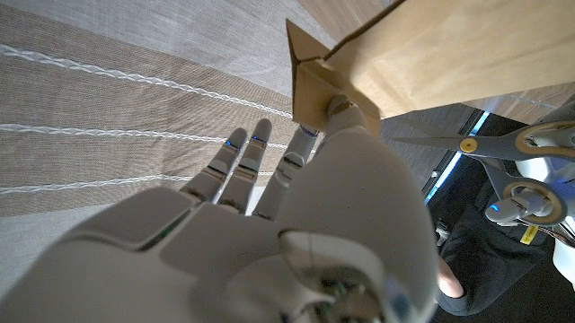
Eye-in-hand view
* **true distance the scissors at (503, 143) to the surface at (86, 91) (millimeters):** 619
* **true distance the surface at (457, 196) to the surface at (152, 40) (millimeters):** 1865
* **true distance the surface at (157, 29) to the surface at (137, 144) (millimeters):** 219
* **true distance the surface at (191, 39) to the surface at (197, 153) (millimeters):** 247
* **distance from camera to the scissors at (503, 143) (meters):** 0.23
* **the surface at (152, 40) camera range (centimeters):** 38
